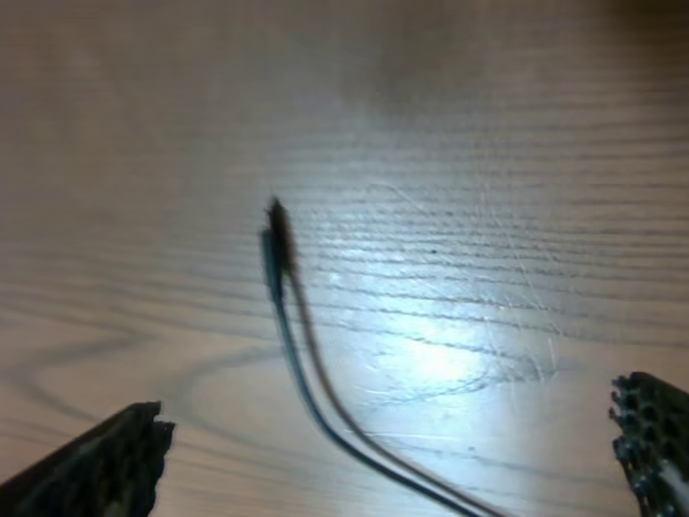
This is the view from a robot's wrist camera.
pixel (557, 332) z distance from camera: 181 millimeters
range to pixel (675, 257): 157 millimeters
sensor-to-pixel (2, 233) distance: 231 millimeters
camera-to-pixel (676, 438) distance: 73 millimeters
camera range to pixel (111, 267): 224 millimeters
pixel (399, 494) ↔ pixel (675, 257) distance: 176 millimeters
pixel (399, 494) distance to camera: 244 millimeters
